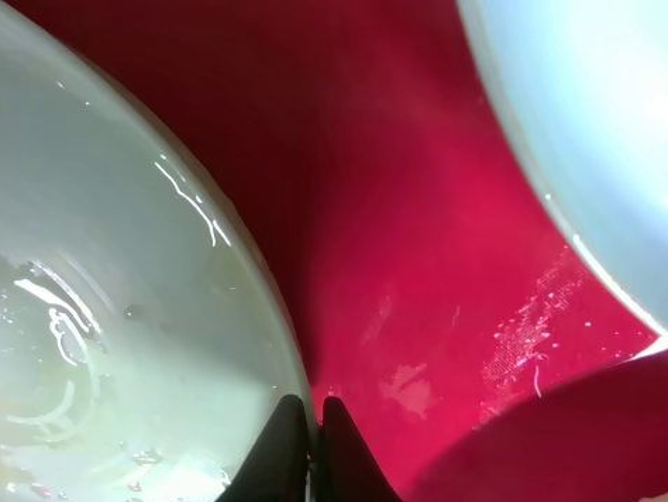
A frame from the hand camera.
the white plate at (x=653, y=129) relative to gripper: 5.4 cm right, 5.9 cm up, 0.1 cm forward.
the tray at (x=399, y=240) relative to gripper: 1.8 cm right, 3.6 cm up, 1.1 cm forward.
the mint plate at (x=48, y=284) relative to gripper: 6.2 cm left, 1.9 cm up, 2.3 cm forward.
